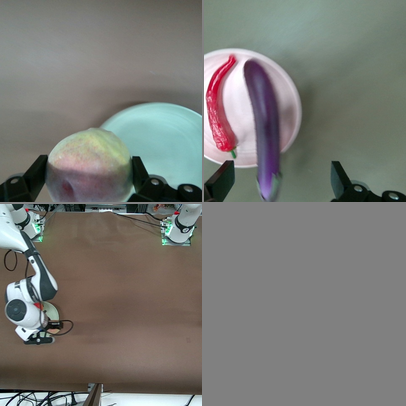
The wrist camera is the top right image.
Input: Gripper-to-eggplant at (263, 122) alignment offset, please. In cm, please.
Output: 3.3 cm left, then 2.6 cm up
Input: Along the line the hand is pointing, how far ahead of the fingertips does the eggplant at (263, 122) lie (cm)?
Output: 7.8 cm
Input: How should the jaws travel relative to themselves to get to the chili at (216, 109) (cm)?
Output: 11.2 cm left, then 4.3 cm up, then 9.8 cm forward
